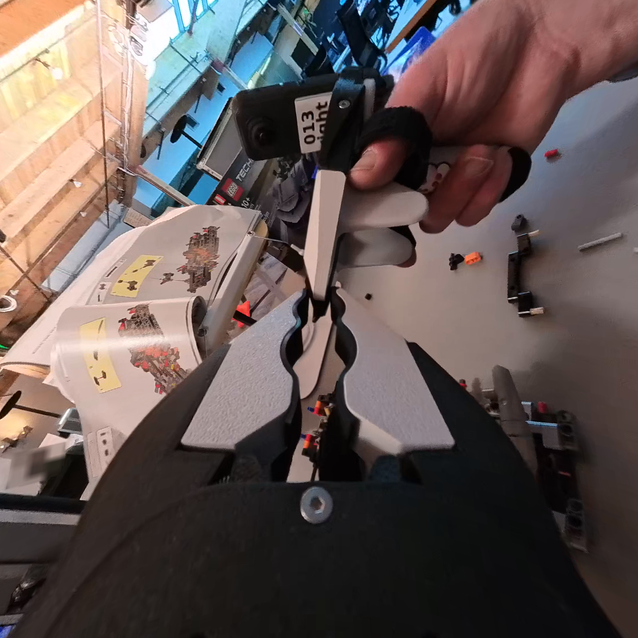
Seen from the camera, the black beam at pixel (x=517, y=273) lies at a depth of 24.3 centimeters.
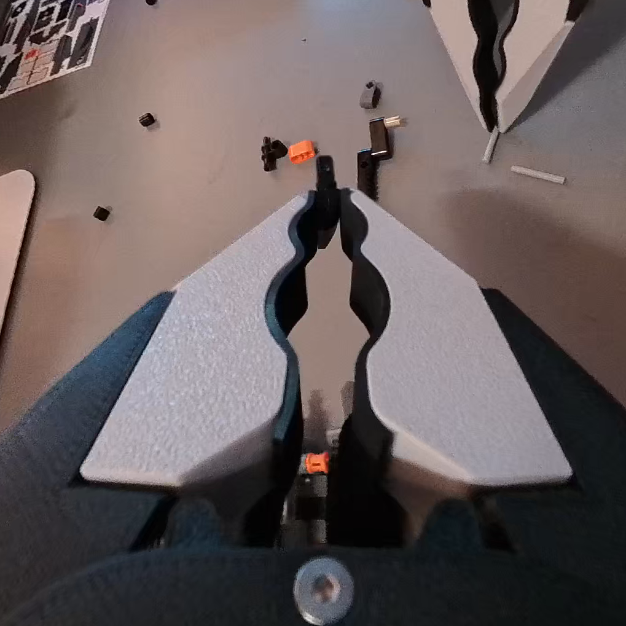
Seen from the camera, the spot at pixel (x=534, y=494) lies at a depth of 6.5 centimeters.
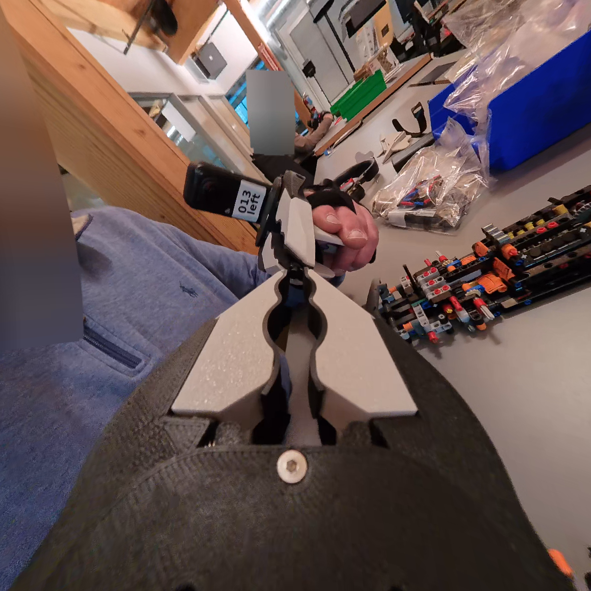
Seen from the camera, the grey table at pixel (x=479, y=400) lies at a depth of 19.7 centimeters.
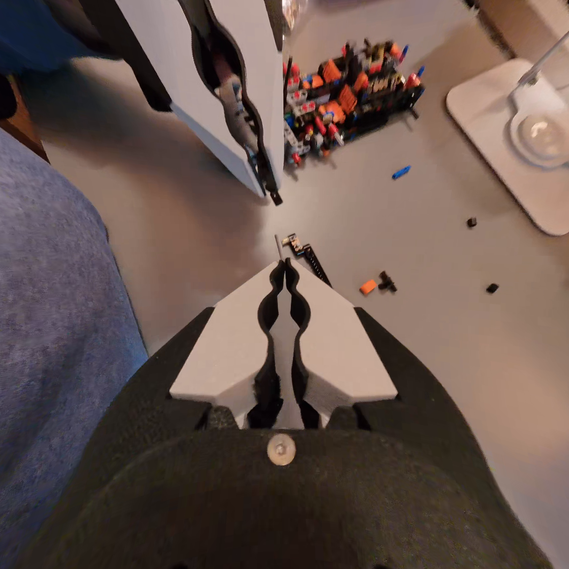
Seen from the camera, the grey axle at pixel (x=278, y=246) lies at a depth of 24.0 centimeters.
